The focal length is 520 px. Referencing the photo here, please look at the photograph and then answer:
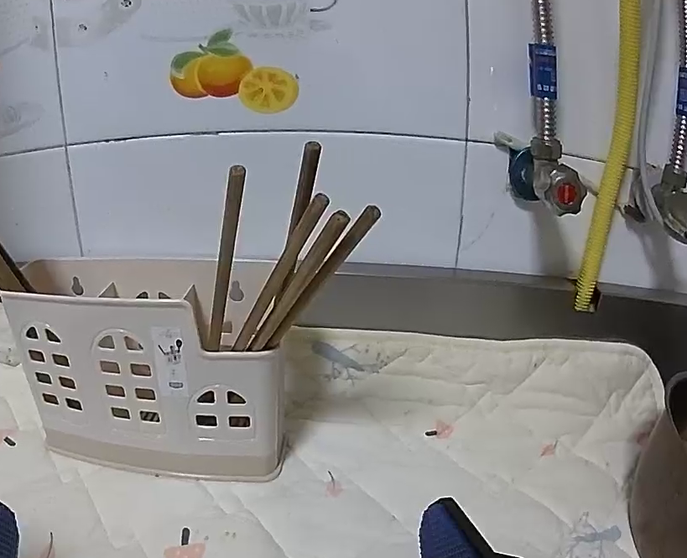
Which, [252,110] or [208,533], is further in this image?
[252,110]

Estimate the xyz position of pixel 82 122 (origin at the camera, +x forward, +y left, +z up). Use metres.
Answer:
(0.382, 0.209, 0.139)

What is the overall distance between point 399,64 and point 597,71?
0.169m

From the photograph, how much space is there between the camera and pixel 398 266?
1.419ft

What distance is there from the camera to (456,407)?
16.61 inches

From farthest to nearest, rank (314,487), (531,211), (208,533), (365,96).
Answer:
(531,211), (365,96), (314,487), (208,533)

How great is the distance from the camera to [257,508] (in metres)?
0.318

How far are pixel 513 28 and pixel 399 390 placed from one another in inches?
12.32

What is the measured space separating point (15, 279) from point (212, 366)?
5.73 inches

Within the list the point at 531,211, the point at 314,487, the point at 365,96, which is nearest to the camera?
the point at 314,487

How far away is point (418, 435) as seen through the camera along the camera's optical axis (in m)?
0.402

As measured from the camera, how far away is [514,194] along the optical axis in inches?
16.29

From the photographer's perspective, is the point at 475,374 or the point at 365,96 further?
the point at 475,374

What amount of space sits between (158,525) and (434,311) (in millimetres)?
270

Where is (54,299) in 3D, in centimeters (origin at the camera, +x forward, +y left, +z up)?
(28.5, 17.8, -0.9)

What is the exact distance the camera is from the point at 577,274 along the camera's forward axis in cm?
44.1

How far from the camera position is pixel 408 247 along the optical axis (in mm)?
432

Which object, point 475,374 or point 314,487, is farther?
point 475,374

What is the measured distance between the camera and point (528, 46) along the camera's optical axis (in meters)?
0.349

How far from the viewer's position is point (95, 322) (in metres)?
0.289

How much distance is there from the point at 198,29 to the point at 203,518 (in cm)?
35.9

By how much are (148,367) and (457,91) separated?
30.8cm

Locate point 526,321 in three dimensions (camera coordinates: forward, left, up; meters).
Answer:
(0.429, -0.160, -0.031)
